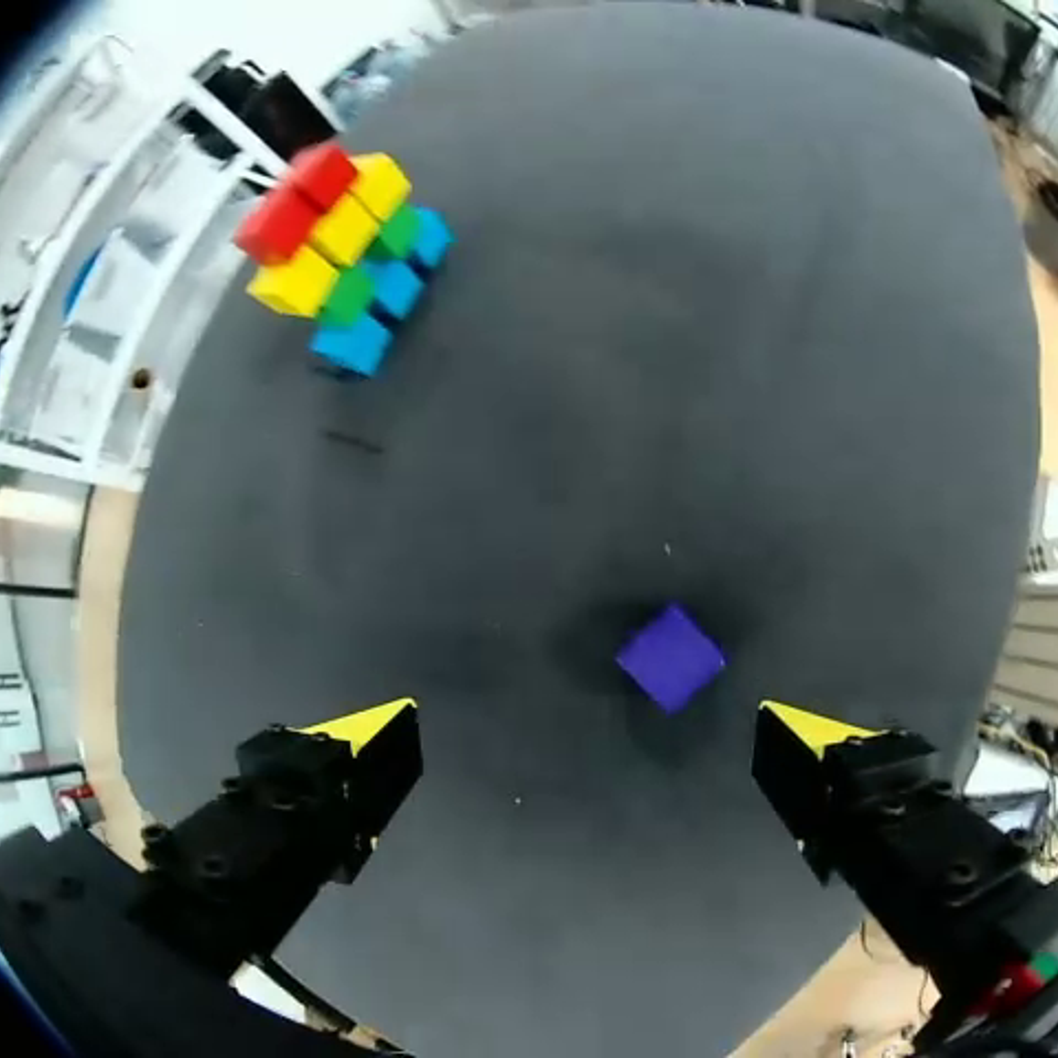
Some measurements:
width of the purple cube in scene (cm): 3.1
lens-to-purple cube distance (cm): 16.3
